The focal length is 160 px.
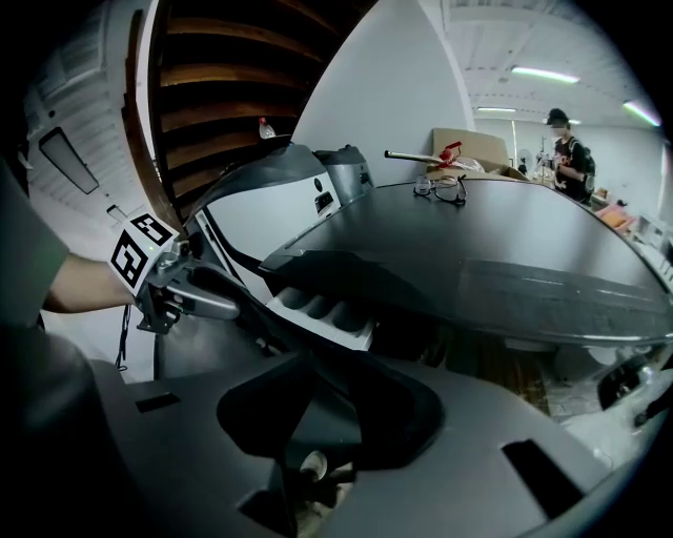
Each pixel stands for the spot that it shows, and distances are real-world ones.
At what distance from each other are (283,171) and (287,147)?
114 mm

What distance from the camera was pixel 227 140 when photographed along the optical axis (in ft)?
2.995

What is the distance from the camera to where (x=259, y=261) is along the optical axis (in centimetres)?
50.2

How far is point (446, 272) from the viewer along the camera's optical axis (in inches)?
4.35

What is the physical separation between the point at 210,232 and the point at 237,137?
1151 millimetres

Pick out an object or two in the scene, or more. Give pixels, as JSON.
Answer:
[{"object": "drawer", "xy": [321, 315]}]

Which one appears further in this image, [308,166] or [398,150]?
[398,150]

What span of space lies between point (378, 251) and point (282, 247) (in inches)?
7.27

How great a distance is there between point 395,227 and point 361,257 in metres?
0.070

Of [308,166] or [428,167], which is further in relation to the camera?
[428,167]

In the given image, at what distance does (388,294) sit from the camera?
0.375ft

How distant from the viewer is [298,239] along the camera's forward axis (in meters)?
0.288

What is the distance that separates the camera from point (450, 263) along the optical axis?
0.117 m

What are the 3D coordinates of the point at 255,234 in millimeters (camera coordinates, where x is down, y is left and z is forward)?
(-112, 243, 452)

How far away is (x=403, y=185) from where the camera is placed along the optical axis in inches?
17.66

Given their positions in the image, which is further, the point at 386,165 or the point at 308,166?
the point at 386,165

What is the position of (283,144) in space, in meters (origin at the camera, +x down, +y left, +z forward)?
(-0.466, 0.186, 0.476)

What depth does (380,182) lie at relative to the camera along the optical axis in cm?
134.1
